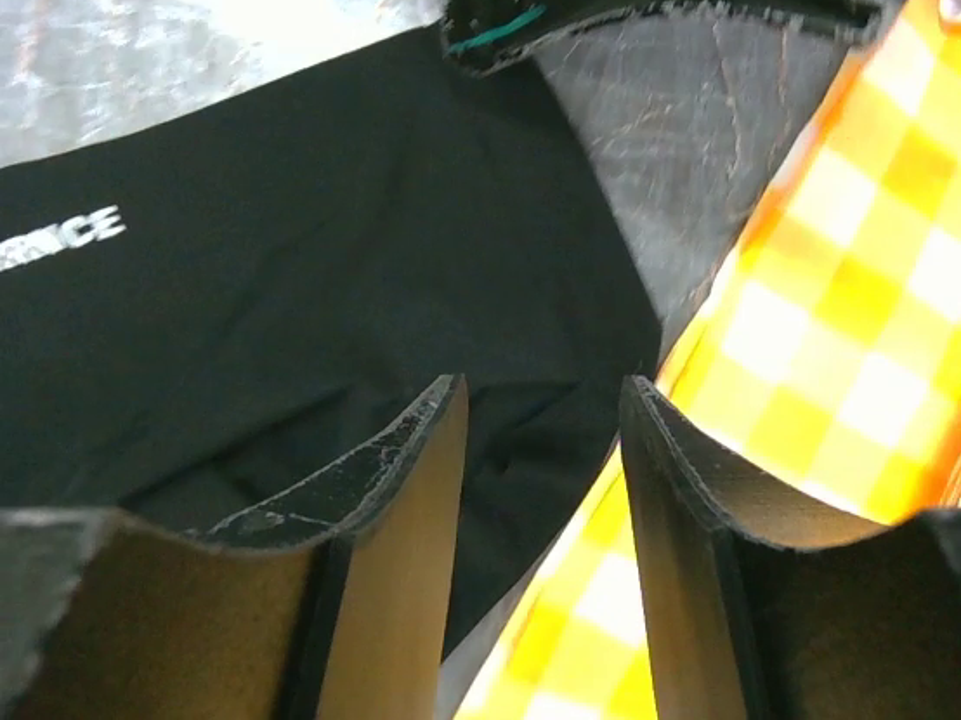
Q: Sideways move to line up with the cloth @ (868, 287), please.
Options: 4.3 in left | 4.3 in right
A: 4.3 in right
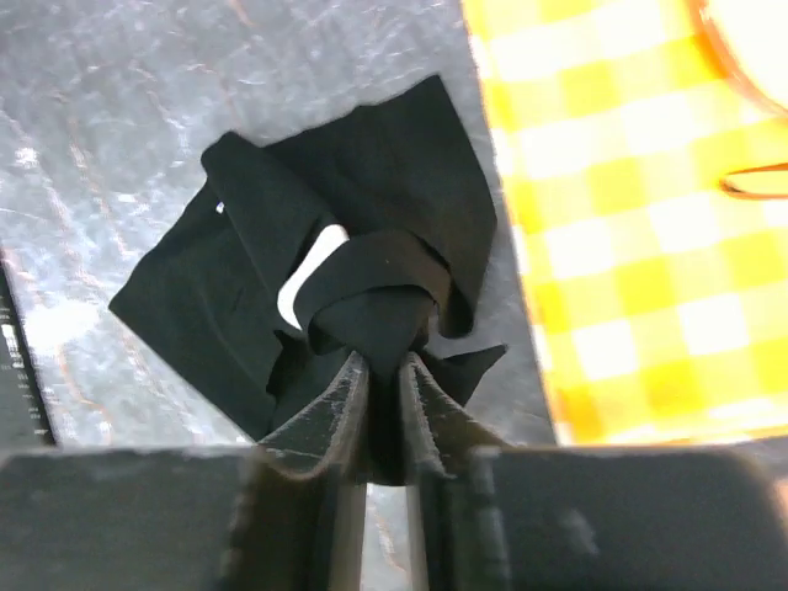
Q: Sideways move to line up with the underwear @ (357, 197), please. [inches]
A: 0.6 in left
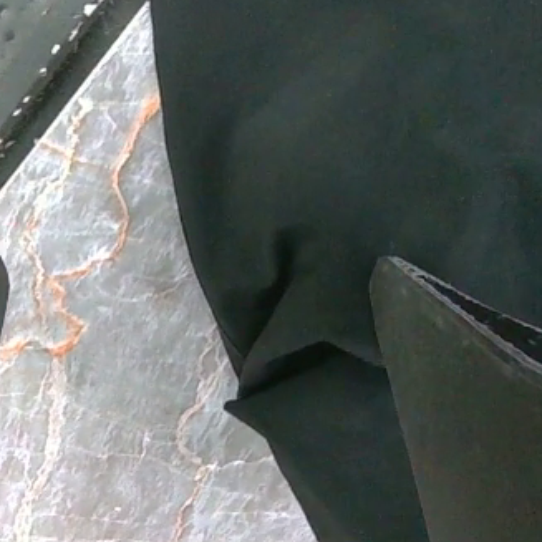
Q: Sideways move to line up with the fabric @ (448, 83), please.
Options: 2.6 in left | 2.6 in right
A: 2.6 in right
